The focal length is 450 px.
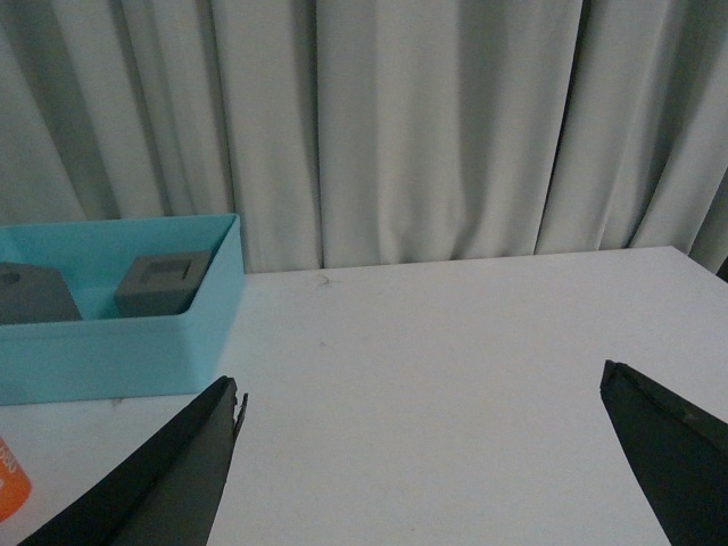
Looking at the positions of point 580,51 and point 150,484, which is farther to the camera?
point 580,51

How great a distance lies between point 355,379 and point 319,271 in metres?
0.233

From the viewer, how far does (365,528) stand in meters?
0.341

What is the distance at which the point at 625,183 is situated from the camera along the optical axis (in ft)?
2.123

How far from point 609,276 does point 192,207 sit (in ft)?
1.920

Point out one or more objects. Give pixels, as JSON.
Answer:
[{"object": "box", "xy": [115, 347]}]

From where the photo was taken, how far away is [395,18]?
0.498 metres

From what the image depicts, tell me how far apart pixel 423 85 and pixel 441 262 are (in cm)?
25.5

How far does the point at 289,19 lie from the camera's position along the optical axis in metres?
0.503

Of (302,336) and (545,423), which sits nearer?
(545,423)

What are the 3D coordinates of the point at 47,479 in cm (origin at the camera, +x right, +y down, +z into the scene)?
(-27.0, 17.1, 38.2)

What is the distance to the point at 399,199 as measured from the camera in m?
0.629

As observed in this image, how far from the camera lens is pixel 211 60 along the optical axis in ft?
1.698

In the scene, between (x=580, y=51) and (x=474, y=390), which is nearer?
(x=474, y=390)

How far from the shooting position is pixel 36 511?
0.357 meters

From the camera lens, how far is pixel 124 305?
482 millimetres

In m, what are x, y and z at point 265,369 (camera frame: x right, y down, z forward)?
(-0.108, 0.099, 0.494)

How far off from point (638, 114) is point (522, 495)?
50.3 cm
